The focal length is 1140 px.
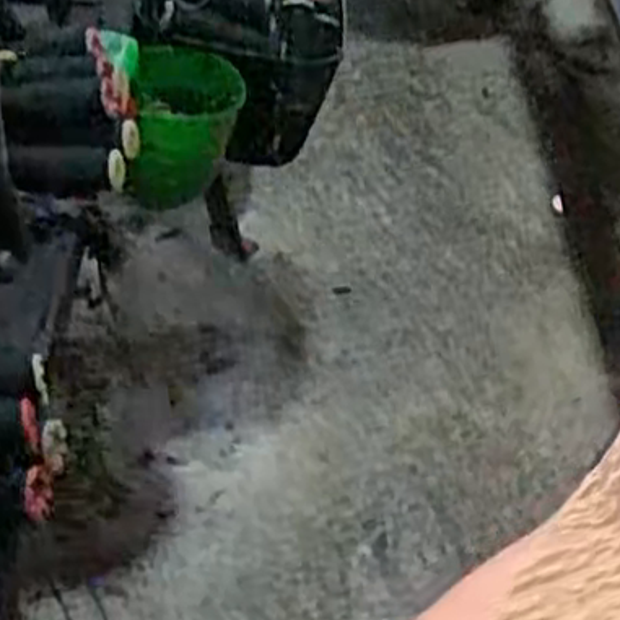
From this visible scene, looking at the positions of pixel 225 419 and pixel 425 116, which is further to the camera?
pixel 425 116

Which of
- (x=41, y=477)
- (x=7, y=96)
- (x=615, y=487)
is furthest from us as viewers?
(x=7, y=96)

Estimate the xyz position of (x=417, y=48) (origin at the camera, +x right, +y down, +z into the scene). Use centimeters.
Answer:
(20.0, -48.8, 211.0)

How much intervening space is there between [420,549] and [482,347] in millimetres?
347

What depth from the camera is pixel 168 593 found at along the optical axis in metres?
1.56

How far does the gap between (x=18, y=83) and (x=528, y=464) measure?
85.1 cm

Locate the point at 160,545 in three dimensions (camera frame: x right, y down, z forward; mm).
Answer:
(-201, 322, 1601)

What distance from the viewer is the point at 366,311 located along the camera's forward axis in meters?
1.86

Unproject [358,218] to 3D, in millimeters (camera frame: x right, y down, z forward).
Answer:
(85, -158, 1975)

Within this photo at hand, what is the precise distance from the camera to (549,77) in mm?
2151

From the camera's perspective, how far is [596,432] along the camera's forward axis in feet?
5.33

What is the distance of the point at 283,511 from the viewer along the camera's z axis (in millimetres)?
1613

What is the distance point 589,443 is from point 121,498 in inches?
26.48

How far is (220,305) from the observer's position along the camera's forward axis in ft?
6.15

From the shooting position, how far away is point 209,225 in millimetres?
1948

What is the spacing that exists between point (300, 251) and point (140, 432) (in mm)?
422

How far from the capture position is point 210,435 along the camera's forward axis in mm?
1734

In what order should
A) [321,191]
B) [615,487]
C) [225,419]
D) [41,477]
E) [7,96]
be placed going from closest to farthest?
1. [615,487]
2. [41,477]
3. [7,96]
4. [225,419]
5. [321,191]

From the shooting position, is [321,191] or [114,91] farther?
[321,191]

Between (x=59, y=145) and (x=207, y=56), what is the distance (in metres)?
0.26

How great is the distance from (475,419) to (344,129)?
2.172 feet

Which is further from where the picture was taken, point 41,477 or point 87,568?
point 87,568

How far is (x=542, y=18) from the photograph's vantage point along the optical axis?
2.22 m
